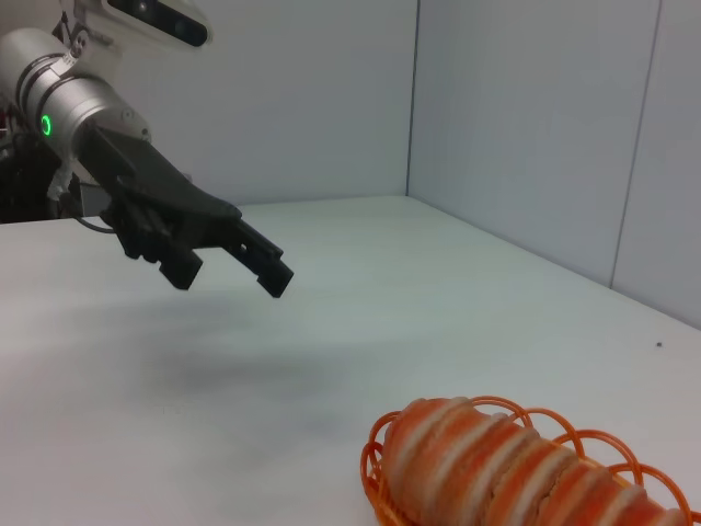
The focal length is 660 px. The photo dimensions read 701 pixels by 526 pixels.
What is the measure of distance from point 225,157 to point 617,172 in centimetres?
51.1

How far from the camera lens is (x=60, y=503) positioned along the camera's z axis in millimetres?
339

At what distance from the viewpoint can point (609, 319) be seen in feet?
1.917

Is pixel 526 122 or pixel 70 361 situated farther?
pixel 526 122

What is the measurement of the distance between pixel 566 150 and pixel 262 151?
1.379ft

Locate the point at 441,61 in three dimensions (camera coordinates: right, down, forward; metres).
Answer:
(0.113, -0.273, 0.898)

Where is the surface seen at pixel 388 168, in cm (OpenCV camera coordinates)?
(4.6, -14.6, 100.3)

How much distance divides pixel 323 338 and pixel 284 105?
0.479 metres

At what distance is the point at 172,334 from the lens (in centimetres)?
53.1

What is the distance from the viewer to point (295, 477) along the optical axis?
0.364 meters

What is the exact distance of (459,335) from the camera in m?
0.543

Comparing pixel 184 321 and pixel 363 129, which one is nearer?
pixel 184 321

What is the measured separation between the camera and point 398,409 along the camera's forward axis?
433mm

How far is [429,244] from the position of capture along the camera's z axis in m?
0.783

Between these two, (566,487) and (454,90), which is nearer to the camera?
(566,487)

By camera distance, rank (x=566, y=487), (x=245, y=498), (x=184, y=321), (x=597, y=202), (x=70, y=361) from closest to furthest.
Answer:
(x=566, y=487) < (x=245, y=498) < (x=70, y=361) < (x=184, y=321) < (x=597, y=202)

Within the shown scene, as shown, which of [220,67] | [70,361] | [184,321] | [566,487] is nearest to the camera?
[566,487]

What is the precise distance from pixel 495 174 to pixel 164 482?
580 millimetres

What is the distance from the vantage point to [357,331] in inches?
21.46

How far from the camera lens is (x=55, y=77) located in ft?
1.303

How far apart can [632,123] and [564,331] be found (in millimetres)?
211

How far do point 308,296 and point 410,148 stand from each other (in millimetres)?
454

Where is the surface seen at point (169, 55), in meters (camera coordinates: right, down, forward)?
(-0.238, -0.264, 0.844)
